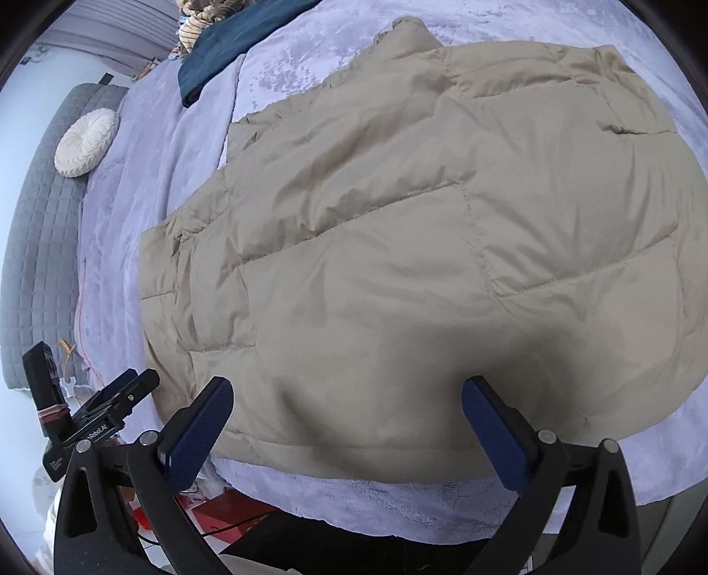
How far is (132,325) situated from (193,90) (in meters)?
0.497

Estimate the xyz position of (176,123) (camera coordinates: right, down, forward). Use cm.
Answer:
(-36.8, -38.9, 41.2)

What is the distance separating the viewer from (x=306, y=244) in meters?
0.156

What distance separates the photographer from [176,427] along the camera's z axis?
68 millimetres

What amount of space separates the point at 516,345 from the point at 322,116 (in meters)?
0.171

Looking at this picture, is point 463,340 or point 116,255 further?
point 116,255

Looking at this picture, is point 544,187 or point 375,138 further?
point 375,138

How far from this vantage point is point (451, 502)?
0.151m

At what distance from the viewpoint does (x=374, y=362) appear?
5.39 inches

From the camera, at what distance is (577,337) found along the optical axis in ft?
0.295

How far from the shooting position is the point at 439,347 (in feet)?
0.399

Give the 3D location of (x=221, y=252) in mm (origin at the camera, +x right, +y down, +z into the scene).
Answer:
(-96, -38, 192)

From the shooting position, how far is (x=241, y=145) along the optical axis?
0.230 metres

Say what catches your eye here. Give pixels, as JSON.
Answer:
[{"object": "round cream cushion", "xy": [86, 144]}, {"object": "grey quilted headboard", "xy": [40, 247]}]

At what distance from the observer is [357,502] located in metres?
0.185

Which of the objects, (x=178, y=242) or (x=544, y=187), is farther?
(x=178, y=242)

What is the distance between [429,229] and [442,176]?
2.8 cm

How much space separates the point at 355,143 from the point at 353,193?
1.25 inches
